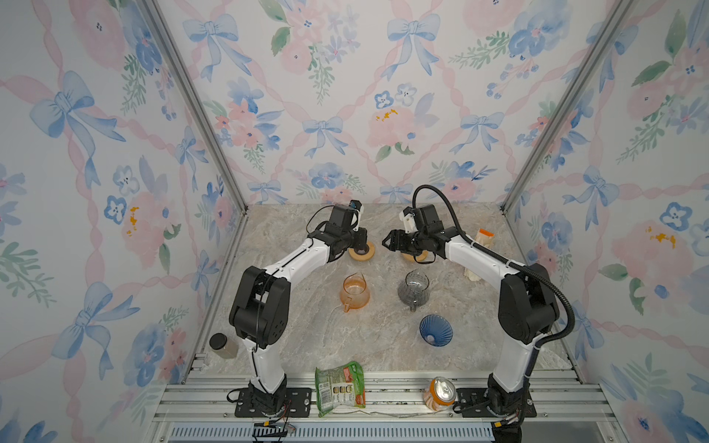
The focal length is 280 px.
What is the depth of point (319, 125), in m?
0.976
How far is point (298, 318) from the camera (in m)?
0.908
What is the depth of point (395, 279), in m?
1.005
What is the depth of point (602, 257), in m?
0.782
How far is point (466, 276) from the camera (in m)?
0.998
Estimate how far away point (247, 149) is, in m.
1.044
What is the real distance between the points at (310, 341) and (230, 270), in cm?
42.4
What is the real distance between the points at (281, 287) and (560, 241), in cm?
94.4
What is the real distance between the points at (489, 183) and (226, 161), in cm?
107.6
